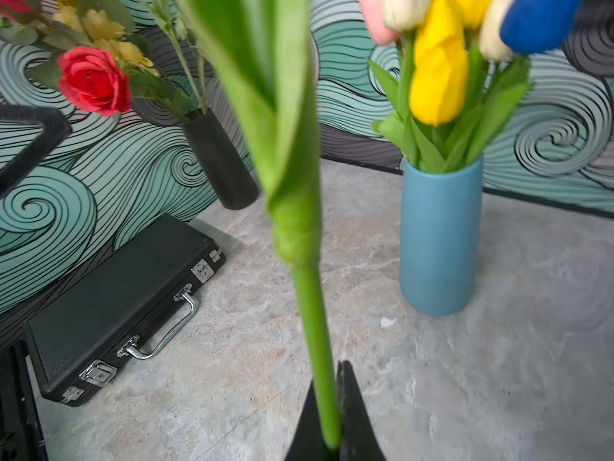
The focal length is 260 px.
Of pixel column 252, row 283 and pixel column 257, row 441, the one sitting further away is pixel column 252, row 283.
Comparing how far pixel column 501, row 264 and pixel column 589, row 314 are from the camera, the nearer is pixel column 589, row 314.
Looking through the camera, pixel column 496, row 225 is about 42.8 cm away.
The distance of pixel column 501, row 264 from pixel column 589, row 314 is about 11.1 cm.
